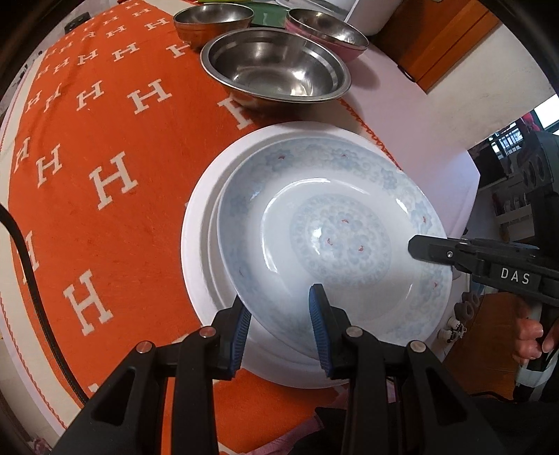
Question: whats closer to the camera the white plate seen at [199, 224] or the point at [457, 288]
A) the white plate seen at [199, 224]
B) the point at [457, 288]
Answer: A)

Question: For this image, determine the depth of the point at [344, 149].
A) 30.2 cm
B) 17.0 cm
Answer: B)

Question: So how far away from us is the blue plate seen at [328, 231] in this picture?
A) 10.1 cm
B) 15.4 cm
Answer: B)

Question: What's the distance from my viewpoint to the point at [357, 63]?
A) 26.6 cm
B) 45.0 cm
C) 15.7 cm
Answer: A)

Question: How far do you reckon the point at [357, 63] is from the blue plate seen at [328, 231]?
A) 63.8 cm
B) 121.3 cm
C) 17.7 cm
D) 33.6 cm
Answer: D)

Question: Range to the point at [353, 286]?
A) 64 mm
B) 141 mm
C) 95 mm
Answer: B)

